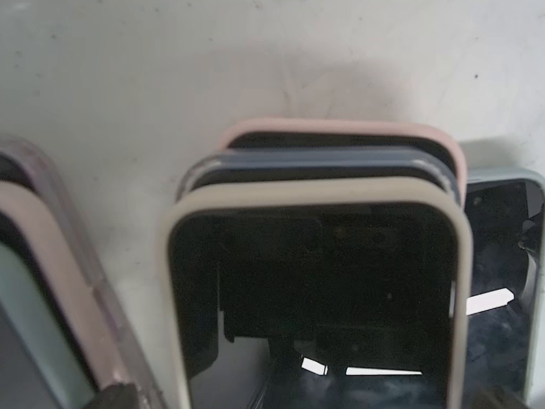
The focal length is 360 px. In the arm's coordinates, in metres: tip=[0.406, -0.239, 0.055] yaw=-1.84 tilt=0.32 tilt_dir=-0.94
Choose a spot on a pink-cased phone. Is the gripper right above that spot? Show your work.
Pink-cased phone: pixel (265, 124)
Going straight down, the gripper lands at: (272, 313)
Offset right in the picture ≈ -0.002 m
Offset up in the picture ≈ 0.064 m
Picture right, in the arm's axes = (cos(yaw), sin(yaw)) = (cos(-1.84), sin(-1.84)) = (-0.266, -0.964)
Picture up, in the arm's axes = (-sin(yaw), cos(yaw)) = (0.964, -0.266)
Move = offset right × picture right + offset up × picture up = -0.002 × (-0.266, -0.964) + 0.064 × (0.964, -0.266) = (0.062, -0.015) m
New position = tip + move = (0.406, -0.239) + (0.062, -0.015) = (0.468, -0.254) m
Distance to move = √(0.062² + (-0.015)²) = 0.064 m
Lined up (within 0.02 m)? 0.064 ≥ 0.02, so no
